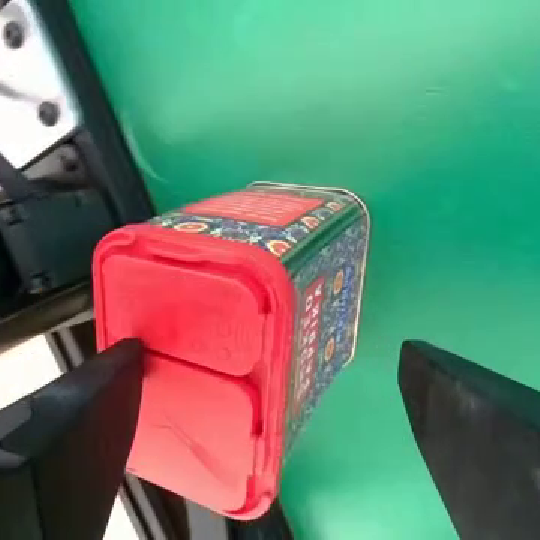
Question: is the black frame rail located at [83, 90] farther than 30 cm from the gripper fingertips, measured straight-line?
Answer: no

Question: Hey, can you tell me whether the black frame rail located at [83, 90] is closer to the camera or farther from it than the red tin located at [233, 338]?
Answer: farther

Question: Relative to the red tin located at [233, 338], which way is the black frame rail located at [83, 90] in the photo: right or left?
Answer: left

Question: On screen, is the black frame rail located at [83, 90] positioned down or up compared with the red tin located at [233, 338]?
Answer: up

